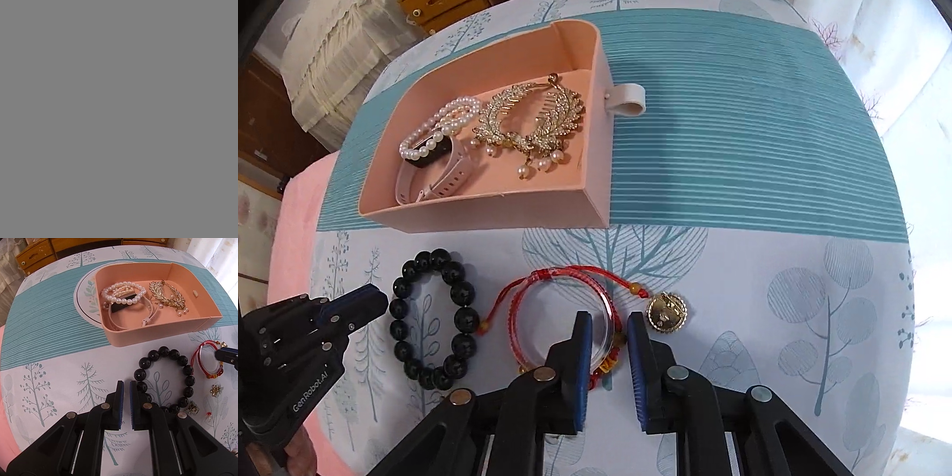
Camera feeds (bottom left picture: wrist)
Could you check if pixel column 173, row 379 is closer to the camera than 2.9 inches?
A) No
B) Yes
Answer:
A
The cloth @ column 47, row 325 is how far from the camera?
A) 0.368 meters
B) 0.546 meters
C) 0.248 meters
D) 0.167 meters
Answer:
D
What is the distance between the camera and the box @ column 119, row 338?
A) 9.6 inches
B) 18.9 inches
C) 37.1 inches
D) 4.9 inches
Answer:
D
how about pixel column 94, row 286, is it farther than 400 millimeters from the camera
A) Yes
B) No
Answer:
B
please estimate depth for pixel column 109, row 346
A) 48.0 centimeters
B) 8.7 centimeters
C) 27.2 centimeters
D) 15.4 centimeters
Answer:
D
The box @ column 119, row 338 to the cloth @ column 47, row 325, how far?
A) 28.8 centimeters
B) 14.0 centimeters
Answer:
B
